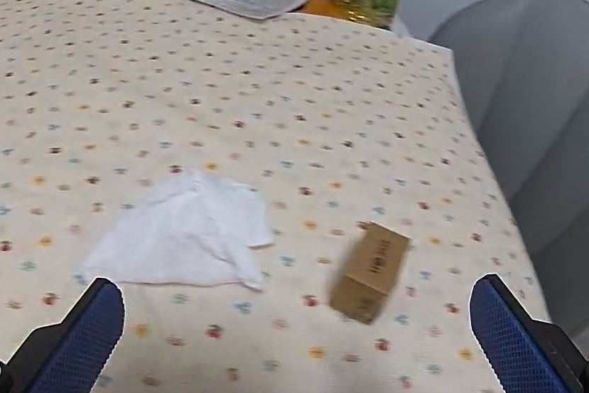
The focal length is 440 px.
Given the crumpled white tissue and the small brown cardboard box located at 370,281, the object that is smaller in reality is the small brown cardboard box.
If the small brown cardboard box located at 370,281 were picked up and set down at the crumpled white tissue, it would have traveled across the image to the left.
